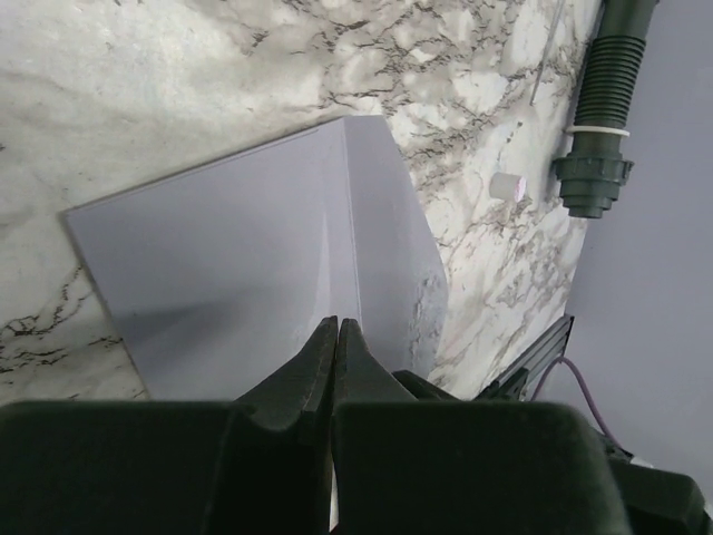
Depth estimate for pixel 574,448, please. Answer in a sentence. The range from the camera to pixel 574,448 is 3.1 centimetres.
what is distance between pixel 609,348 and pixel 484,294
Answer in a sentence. Pixel 609,348 and pixel 484,294 sit about 45.2 centimetres from each other.
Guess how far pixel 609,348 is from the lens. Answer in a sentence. Pixel 609,348 appears at a camera distance of 71.5 centimetres.
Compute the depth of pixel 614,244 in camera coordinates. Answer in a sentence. The distance from the camera to pixel 614,244 comes out to 67.4 centimetres.
